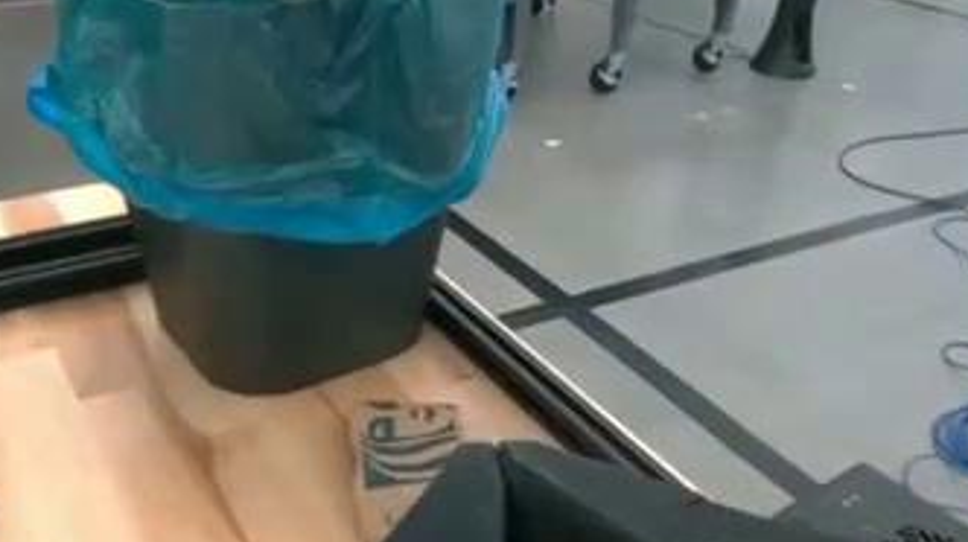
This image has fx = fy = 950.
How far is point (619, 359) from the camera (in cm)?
200.0
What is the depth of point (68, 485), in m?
0.490
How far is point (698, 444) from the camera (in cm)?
176.9
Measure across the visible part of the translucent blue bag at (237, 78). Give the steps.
Physical span: about 24.2 cm
Edge pixels: (42, 74), (500, 85)
Apparent span = sqrt((500 - 42)^2 + (85 - 74)^2) = 458 px
